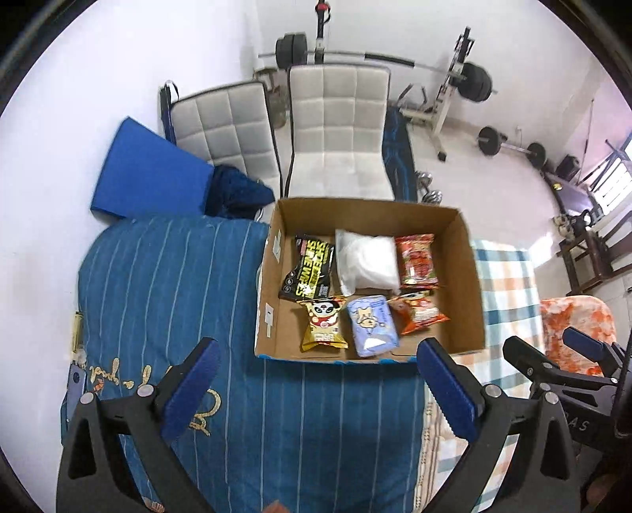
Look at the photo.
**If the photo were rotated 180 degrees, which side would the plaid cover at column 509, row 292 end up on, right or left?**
left

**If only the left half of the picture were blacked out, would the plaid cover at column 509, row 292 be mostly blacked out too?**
no

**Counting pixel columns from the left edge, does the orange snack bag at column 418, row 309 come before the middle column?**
no

